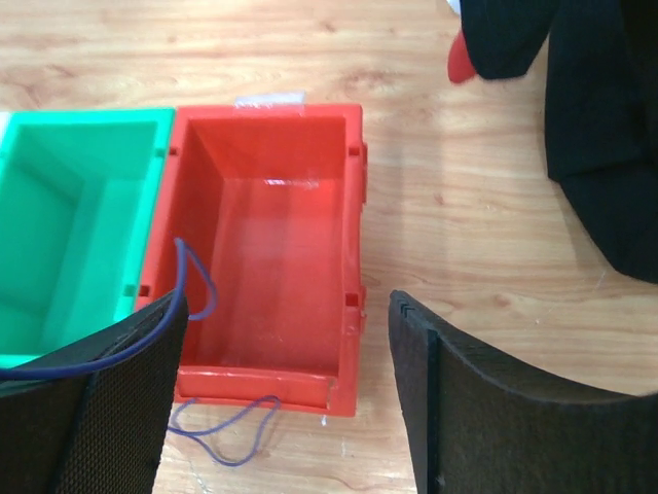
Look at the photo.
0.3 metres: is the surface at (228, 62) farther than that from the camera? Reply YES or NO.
YES.
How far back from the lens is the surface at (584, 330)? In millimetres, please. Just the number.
288
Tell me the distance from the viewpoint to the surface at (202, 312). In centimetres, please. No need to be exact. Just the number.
30
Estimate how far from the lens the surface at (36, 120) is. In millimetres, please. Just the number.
286
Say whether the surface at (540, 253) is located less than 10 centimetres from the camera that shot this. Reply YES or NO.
NO.
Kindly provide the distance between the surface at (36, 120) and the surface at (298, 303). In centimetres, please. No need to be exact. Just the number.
22
